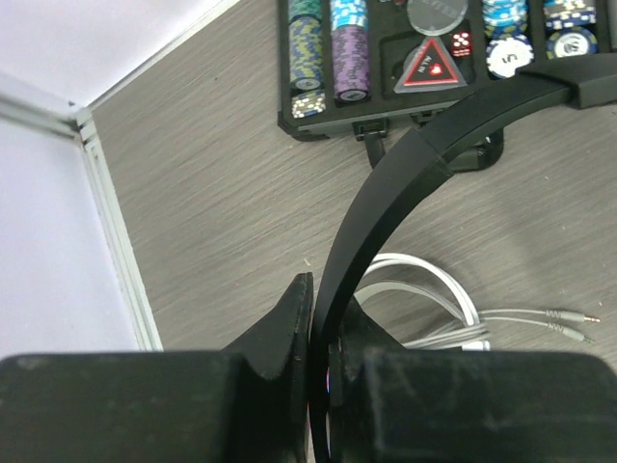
Next: the spot at (112, 321) or the spot at (520, 156), which is closer to the camera? The spot at (520, 156) is nearer.
distance camera the spot at (112, 319) Estimated at 0.635 m.
Estimate depth: the spot at (138, 270). Depth: 0.605 m.
is the spot at (430, 261) nearer to camera compared to the spot at (184, 265) yes
So is the spot at (35, 271) further from the camera than 0.39 m, would you say? yes
how far is the spot at (430, 261) from the spot at (35, 271) in real life About 0.507 m, straight-line.
